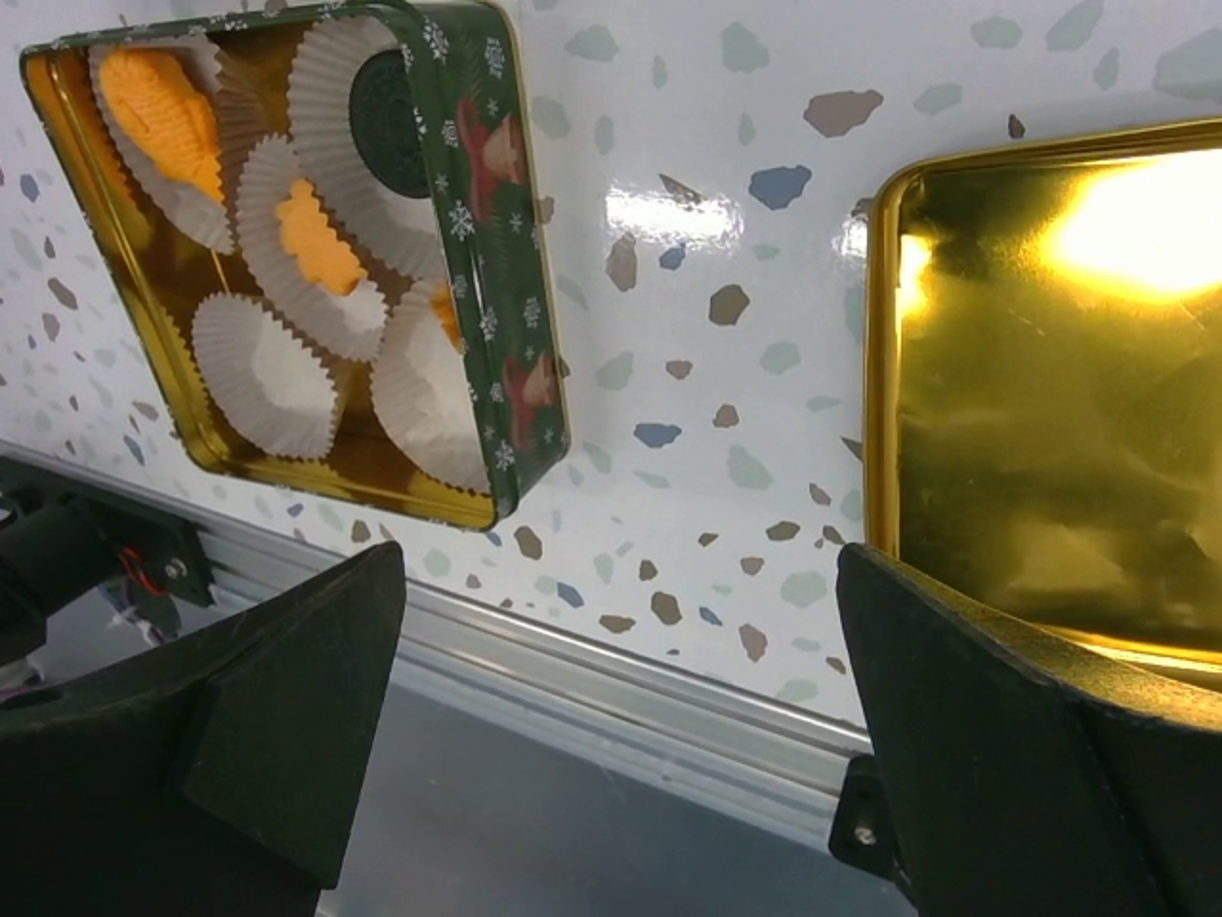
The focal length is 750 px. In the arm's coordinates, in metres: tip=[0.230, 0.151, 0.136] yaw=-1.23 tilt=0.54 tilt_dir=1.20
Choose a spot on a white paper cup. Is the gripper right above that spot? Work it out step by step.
White paper cup: at (273, 390)
Spot straight below the gripper: (783, 346)
Error right in the image: about -0.217 m
Error up in the image: about -0.047 m
Image right, in the arm's axes = (cos(yaw), sin(yaw)) = (cos(-1.23), sin(-1.23)) = (0.334, -0.942)
Image up, in the arm's axes = (-sin(yaw), cos(yaw)) = (0.942, 0.334)
Move = error right * image right + error up * image up = -0.217 * (0.334, -0.942) + (-0.047) * (0.942, 0.334) = (-0.117, 0.189) m
Target = tip + move = (0.230, 0.151) + (-0.117, 0.189) = (0.113, 0.340) m
Distance to move = sqrt((-0.117)^2 + 0.189^2) = 0.222 m
Lined up (within 0.02 m)? 0.222 >= 0.02, so no
